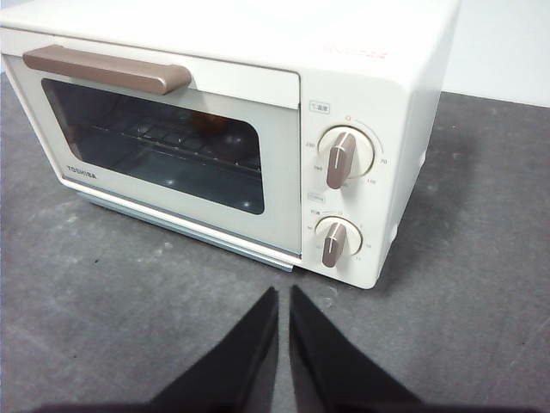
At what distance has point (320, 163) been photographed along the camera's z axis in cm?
26.0

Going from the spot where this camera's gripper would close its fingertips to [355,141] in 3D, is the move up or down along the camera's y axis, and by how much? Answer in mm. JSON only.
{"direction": "up", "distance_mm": 68}

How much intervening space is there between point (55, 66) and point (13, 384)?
24.1 cm

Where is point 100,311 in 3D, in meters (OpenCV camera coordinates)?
(-0.161, 0.094, 0.344)

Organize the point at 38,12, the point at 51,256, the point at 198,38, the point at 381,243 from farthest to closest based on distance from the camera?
1. the point at 51,256
2. the point at 38,12
3. the point at 381,243
4. the point at 198,38

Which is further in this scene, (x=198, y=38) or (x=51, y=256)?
(x=51, y=256)

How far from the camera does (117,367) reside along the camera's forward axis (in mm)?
303

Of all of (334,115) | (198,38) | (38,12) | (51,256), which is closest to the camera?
(334,115)

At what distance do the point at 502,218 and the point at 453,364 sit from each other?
0.194 m

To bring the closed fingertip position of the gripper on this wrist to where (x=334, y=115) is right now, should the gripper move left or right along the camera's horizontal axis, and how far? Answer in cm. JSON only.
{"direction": "right", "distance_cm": 3.1}

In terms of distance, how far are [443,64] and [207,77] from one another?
19.7cm

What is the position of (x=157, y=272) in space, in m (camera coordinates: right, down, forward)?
(-0.120, 0.065, 0.376)

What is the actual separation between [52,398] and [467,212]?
0.421 meters

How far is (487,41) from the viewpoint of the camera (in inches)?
23.40

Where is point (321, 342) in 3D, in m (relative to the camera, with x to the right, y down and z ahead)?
(0.009, 0.030, 0.085)

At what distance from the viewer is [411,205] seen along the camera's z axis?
44.1 cm

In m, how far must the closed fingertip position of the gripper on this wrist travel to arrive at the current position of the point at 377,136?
0.139

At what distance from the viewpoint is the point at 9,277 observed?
37.6cm

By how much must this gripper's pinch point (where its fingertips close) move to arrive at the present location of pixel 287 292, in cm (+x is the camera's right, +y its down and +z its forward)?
(0.4, 5.0, 23.1)

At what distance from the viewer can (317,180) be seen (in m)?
0.270

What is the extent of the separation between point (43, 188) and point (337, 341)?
50.7 centimetres

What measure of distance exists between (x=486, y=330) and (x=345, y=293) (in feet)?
0.382

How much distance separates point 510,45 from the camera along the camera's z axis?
1.918 ft

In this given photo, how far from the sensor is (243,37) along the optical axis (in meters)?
0.255

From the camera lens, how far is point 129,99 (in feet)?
1.042

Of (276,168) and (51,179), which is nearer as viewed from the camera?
(276,168)

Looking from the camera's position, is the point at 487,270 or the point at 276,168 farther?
the point at 487,270
